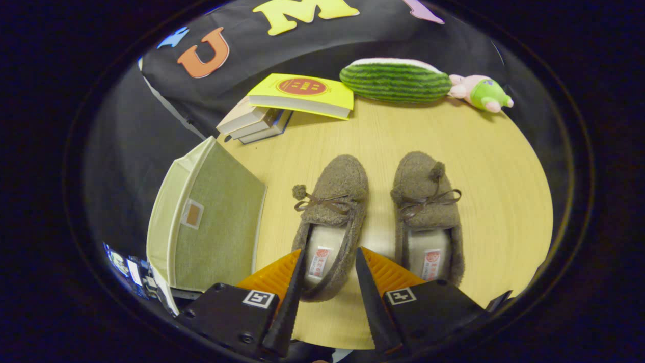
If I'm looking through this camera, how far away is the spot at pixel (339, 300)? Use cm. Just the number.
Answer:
17.3
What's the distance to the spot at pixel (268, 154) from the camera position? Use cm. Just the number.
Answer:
43.1
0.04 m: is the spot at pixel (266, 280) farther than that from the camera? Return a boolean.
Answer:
True
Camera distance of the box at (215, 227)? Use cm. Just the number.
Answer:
20.8
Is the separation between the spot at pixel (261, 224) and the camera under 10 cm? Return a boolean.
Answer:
False
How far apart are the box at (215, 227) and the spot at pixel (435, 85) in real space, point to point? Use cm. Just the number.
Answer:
54.2
